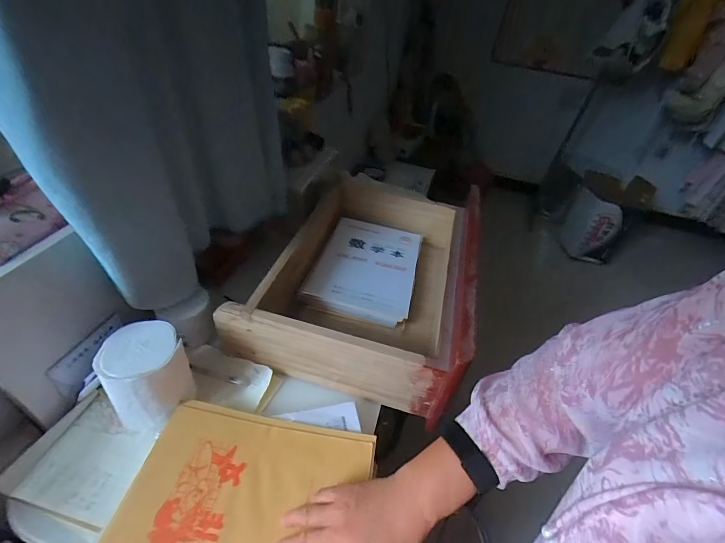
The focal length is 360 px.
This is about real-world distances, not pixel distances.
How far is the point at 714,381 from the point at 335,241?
636 millimetres

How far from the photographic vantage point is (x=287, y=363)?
54.4cm

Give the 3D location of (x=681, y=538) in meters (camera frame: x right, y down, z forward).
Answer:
(0.159, 0.133, 0.181)

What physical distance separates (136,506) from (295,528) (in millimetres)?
172

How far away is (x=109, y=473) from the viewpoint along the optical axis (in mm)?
436

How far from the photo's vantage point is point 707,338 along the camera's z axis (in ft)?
0.775

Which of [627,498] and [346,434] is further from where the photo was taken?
[346,434]

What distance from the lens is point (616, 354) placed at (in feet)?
0.973

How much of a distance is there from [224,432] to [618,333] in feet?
1.456

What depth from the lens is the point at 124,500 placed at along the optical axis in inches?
15.27

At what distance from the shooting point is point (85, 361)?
18.85 inches

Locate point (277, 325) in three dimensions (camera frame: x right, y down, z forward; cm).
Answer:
(-11.6, 7.5, 49.8)

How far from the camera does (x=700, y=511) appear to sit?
0.181 m

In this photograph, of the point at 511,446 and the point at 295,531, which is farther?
the point at 295,531

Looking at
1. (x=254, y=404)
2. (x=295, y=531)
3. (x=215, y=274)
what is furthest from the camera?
(x=215, y=274)

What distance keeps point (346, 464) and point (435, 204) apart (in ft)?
1.788

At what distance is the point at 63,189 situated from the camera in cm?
36.7

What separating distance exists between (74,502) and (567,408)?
0.533 metres

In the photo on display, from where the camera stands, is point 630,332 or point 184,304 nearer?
point 630,332

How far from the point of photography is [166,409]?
0.461 meters

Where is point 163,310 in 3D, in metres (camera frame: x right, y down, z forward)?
(-0.293, 0.058, 0.535)

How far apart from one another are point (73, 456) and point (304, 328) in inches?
12.33

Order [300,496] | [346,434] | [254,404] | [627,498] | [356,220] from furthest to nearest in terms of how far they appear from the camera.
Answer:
1. [356,220]
2. [254,404]
3. [346,434]
4. [300,496]
5. [627,498]
